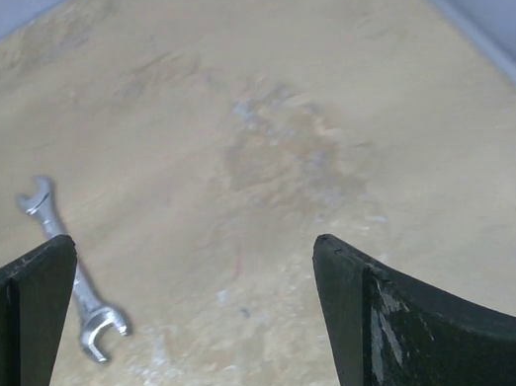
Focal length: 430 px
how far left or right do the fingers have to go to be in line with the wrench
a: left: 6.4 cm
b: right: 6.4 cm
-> a: left: 6.4 cm
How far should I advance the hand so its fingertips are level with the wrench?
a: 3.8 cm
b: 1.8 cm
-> a: 3.8 cm
